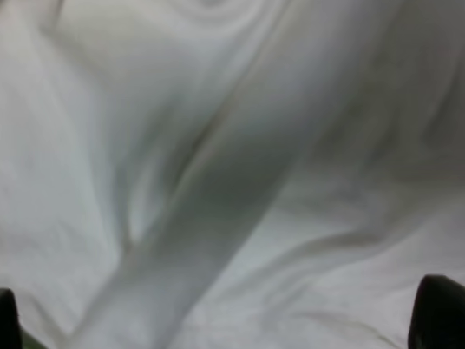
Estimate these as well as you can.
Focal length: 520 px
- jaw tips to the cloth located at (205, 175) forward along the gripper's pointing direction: 105 mm.
